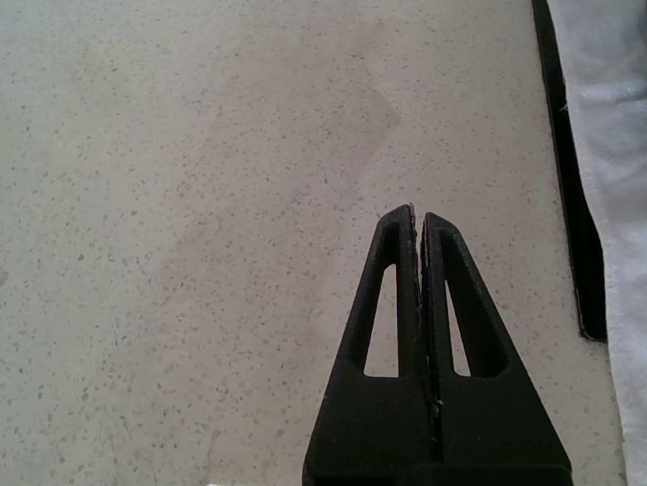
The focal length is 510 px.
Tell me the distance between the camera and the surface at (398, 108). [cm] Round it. 41
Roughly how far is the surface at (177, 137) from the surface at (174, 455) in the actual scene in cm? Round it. 24
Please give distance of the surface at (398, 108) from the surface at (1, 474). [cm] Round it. 36
